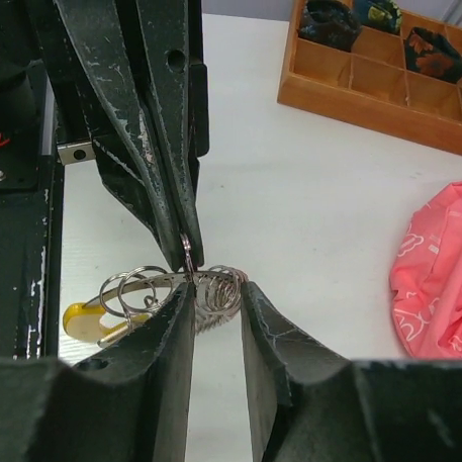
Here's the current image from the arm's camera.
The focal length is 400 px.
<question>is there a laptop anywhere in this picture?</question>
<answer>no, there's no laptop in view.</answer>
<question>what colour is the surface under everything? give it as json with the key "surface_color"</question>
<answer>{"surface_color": "white"}</answer>
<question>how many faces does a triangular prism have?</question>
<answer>a triangular prism has five faces.</answer>
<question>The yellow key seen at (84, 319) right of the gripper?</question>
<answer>no</answer>
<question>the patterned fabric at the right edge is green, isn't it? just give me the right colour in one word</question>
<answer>pink</answer>
